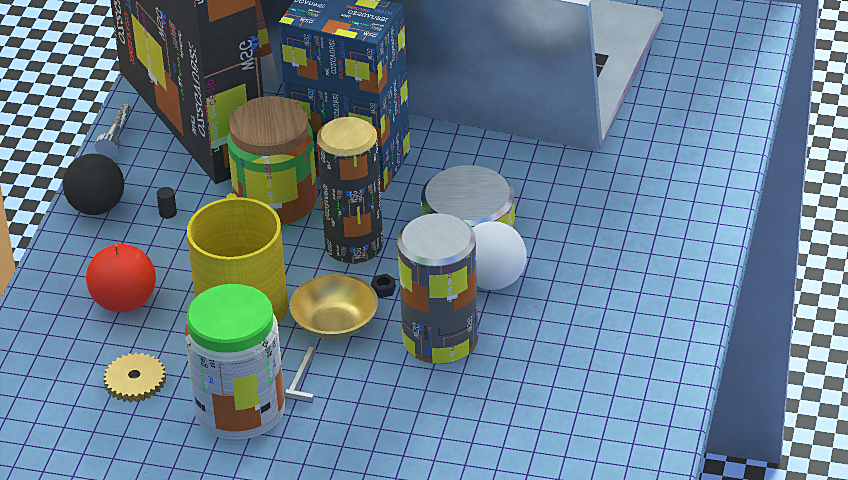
The jar at (234, 362) appears at a camera distance of 2.2 m.
The depth of the surface at (543, 299) is 2.3 m.
Measured from the camera, the can at (470, 195) is 2.4 m away.
From where the picture was taken, the surface at (129, 209) is about 2.5 m away.
Along the camera's viewing axis, the surface at (424, 91) is 2.5 m out.
Going straight from the can at (470, 195) to the jar at (234, 362) covers 0.3 m.
